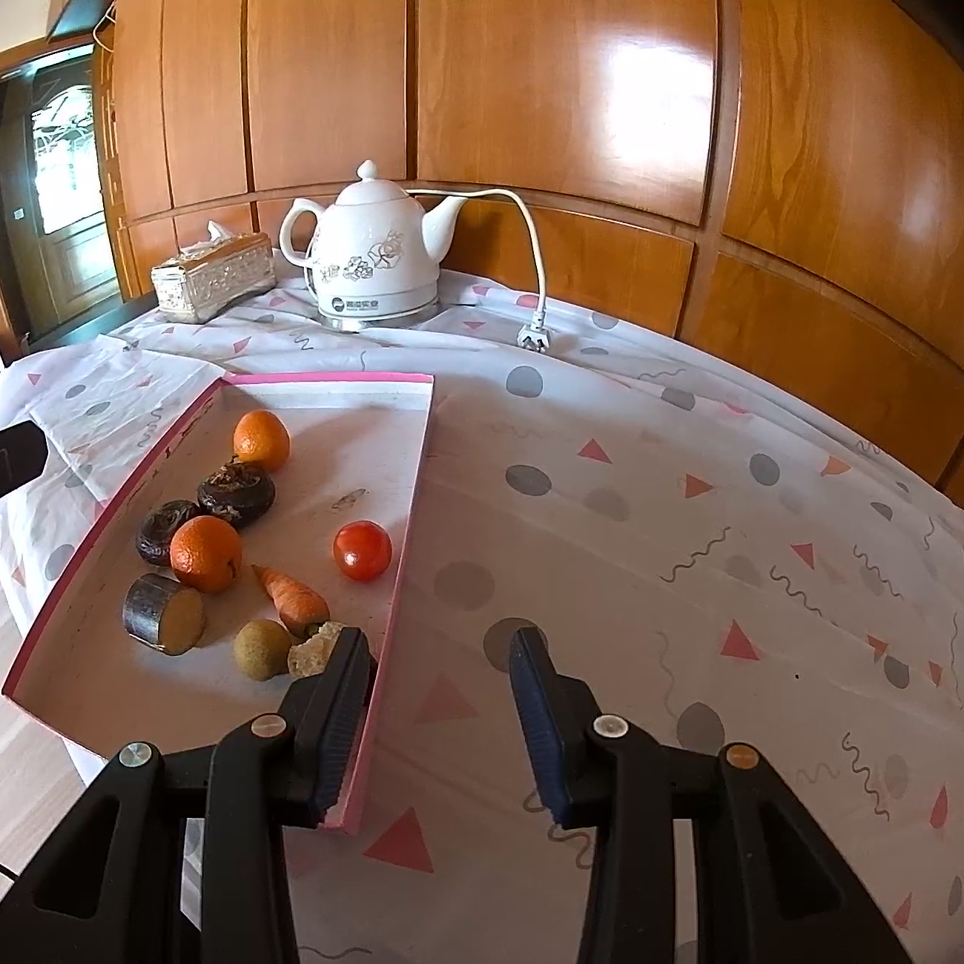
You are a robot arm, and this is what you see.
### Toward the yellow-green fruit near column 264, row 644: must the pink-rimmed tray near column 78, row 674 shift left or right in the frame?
Right

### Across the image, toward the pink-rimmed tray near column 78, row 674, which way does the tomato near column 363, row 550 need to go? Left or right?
Left

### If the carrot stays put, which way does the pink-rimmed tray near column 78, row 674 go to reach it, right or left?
Right

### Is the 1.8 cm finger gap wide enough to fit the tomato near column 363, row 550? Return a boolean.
False

